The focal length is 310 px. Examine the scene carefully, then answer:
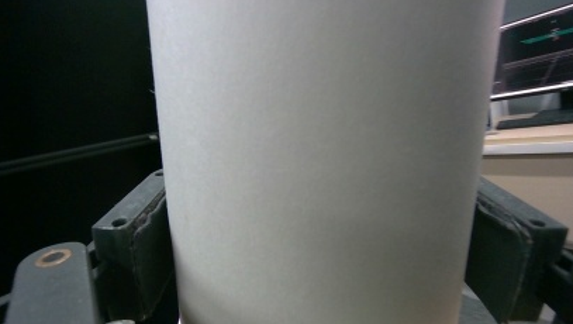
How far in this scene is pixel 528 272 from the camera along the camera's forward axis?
66 millimetres

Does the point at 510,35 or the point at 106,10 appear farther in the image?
the point at 510,35

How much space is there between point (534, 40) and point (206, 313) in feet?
6.008

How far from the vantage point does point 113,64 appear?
1145mm

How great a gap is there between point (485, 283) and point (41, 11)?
4.465 feet

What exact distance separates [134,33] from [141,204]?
1.349m

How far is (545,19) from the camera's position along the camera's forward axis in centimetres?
133.2

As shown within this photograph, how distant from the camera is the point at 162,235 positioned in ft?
0.249

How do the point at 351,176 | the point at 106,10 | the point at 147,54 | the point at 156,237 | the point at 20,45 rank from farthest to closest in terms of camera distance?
the point at 147,54, the point at 106,10, the point at 20,45, the point at 156,237, the point at 351,176

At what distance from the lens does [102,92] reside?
113.0 centimetres

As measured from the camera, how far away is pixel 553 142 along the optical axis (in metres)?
1.096

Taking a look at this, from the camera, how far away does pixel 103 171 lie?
3.798 ft

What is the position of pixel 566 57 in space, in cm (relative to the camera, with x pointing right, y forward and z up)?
(120.7, 132.0, 45.2)

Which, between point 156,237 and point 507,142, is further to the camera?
point 507,142

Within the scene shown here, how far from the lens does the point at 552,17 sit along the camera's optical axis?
1313 mm

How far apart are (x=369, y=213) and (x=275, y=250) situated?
18mm

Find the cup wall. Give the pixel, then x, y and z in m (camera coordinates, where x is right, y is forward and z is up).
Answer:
[324, 161], at (0.006, 0.052, 0.000)

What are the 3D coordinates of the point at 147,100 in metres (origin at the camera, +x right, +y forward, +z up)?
(-0.569, 1.239, 0.250)
